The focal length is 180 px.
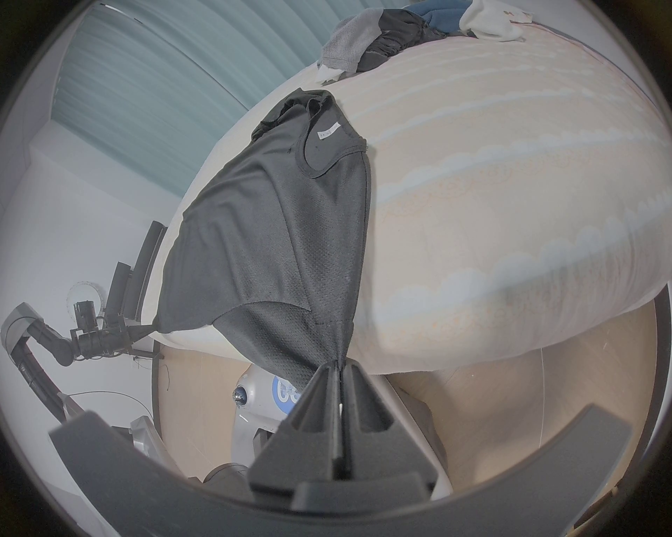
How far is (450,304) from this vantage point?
0.081 meters

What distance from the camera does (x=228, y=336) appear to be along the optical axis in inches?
5.93

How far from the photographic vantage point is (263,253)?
0.559 ft

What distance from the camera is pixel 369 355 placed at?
0.105 m

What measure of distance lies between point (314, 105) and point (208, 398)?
1426 mm

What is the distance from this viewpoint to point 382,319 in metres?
0.097

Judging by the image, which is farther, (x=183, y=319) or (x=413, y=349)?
(x=183, y=319)

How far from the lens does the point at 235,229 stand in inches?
8.48

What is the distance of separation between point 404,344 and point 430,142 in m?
0.147

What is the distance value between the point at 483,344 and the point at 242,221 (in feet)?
0.866

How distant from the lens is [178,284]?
28.2 cm

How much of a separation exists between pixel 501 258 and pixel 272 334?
0.152m

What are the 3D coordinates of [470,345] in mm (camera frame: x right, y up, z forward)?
(74, -43, 81)

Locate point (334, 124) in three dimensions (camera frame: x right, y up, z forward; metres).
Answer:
(-0.001, 0.174, 0.185)

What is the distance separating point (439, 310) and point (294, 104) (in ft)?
1.347

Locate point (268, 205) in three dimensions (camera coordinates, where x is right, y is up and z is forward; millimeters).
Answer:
(-77, 73, 194)

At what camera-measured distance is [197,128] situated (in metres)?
1.183

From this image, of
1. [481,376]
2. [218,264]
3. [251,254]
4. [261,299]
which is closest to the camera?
[261,299]

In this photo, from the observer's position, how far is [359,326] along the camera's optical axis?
103 millimetres

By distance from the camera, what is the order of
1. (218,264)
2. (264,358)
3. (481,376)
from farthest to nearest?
(481,376) → (218,264) → (264,358)

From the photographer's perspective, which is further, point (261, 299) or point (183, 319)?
point (183, 319)

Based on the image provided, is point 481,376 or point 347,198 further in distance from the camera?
point 481,376

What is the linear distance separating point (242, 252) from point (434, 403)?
0.548 metres
